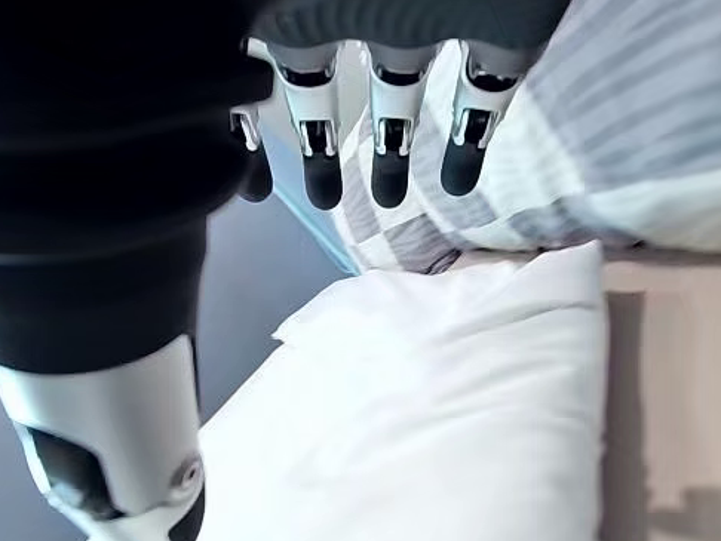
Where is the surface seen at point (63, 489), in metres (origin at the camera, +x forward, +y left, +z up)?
(0.077, 0.050, -0.037)

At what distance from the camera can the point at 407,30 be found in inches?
3.67

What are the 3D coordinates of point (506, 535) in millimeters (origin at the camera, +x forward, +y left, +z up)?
(210, -70, -127)

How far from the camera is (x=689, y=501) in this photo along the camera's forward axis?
198 millimetres

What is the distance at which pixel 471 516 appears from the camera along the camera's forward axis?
0.742ft

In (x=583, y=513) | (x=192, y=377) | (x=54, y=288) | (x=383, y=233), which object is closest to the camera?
(x=54, y=288)

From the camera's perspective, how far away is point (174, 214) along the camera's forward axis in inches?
2.41

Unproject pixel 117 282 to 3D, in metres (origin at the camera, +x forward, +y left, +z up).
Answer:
(0.064, 0.033, -0.002)

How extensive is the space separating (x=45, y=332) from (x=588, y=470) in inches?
9.97

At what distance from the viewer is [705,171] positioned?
0.27 meters

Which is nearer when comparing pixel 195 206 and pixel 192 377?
pixel 195 206

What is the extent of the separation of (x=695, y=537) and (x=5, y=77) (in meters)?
0.26

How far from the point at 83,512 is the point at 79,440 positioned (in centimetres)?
1.6

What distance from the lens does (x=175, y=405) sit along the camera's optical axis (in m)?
0.08

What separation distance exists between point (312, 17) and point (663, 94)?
25.7cm

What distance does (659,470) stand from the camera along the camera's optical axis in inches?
8.56

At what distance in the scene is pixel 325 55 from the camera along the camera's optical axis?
0.14 metres

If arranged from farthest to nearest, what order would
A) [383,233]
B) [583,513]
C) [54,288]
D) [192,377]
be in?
[383,233] > [583,513] > [192,377] > [54,288]

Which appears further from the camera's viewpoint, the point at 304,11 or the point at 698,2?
the point at 698,2

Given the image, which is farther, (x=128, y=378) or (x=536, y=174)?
(x=536, y=174)

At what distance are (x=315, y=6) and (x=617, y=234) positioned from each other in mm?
347

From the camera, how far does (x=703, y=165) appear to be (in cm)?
26.7

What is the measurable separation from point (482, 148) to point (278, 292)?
3.395ft
